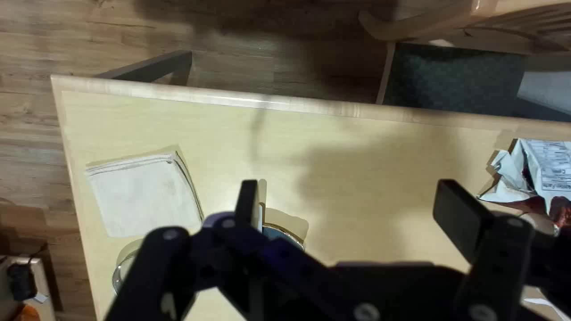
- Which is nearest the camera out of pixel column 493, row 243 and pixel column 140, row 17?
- pixel column 493, row 243
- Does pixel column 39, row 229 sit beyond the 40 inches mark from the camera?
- yes
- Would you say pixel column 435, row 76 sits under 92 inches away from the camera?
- yes
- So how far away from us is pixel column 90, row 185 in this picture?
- about 28.8 inches
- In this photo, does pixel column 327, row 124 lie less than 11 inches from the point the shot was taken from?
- no
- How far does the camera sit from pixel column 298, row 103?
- about 26.1 inches
